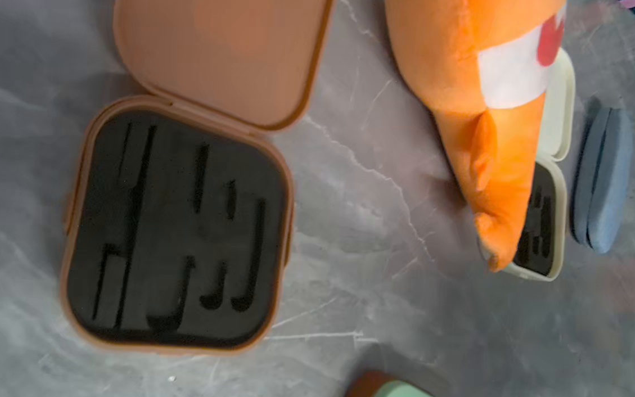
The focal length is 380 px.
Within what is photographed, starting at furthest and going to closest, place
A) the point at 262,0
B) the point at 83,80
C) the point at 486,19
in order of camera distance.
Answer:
the point at 486,19 → the point at 262,0 → the point at 83,80

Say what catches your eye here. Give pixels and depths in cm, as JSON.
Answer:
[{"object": "brown case", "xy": [176, 227], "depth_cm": 17.5}]

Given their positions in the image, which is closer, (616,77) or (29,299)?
(29,299)

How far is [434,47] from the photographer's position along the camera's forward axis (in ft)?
0.771

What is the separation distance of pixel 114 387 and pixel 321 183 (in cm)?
15.6

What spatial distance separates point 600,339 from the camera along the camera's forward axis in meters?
0.476

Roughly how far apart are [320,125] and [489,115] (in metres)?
0.107

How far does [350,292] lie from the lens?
0.825ft

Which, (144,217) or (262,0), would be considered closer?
(144,217)

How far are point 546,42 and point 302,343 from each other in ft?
0.713

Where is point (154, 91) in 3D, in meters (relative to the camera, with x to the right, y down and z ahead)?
(-0.075, -0.045, 0.166)

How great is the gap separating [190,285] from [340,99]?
152 mm

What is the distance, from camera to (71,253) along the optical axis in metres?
0.140

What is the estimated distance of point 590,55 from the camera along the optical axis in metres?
0.512

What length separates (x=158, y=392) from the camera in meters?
0.172

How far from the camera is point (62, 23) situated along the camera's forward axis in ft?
0.534

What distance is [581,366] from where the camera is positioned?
441 millimetres

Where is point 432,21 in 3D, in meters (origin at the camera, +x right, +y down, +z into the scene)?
(0.063, -0.093, 0.230)
